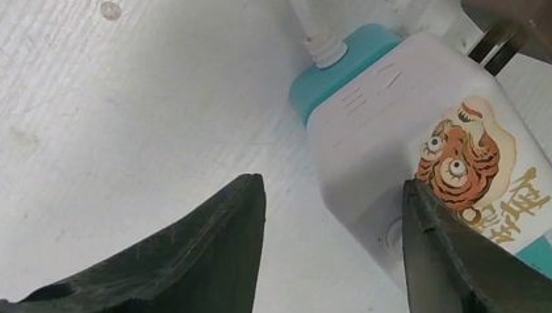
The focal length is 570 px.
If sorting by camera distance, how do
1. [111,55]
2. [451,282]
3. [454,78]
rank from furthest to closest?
[111,55], [454,78], [451,282]

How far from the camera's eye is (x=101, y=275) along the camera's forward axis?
8.8 centimetres

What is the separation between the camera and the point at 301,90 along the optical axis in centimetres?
21.3

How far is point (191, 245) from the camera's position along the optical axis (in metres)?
0.099

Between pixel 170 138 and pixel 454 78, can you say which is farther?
pixel 170 138

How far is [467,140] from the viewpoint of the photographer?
14.3cm

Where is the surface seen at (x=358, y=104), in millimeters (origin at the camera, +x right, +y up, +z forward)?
(23, 14, 157)

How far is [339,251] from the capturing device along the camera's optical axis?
0.259 m

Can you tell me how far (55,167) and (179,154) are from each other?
4.6cm

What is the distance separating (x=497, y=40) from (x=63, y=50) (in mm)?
152

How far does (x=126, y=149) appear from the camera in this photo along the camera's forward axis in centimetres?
23.1

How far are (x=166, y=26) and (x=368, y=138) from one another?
0.102 metres

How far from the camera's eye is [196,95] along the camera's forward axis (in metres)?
0.225

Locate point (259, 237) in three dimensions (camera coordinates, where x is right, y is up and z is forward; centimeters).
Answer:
(-0.3, -2.0, 14.4)

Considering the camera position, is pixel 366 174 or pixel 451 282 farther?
pixel 366 174

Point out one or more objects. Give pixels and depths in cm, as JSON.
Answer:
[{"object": "plug", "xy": [546, 1], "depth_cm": 15.5}]

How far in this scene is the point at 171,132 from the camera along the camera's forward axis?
0.754 feet

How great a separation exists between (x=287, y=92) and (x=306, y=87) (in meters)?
0.019
